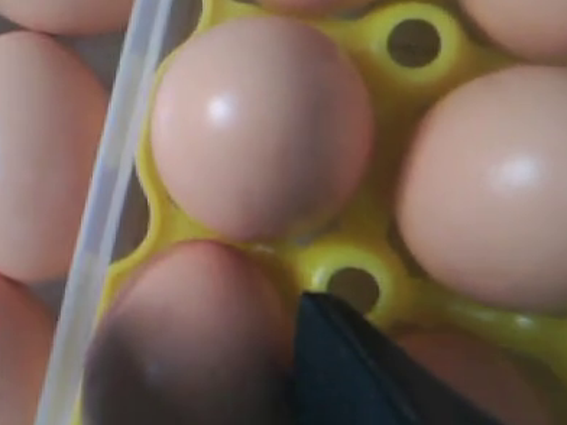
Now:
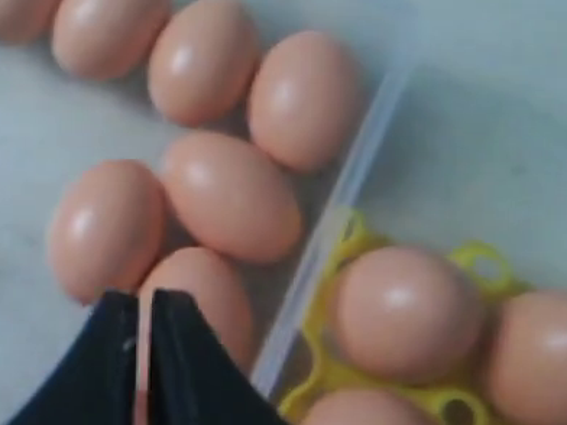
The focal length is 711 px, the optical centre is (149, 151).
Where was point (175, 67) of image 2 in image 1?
out of view
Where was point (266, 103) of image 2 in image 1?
out of view
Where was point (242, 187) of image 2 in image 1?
out of view
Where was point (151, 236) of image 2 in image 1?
out of view
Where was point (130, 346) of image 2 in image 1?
on the gripper
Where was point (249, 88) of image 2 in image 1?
out of view
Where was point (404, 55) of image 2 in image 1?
out of view
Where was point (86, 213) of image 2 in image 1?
out of view
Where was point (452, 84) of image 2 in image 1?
out of view
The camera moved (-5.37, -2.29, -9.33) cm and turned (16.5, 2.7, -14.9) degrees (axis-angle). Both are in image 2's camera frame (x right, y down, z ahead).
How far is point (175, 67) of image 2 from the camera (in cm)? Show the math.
Match in image 1: out of view, so can't triangulate
Estimated depth ≈ 26.9 cm
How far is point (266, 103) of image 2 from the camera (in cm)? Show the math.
Match in image 1: out of view, so can't triangulate
Estimated depth ≈ 26.1 cm
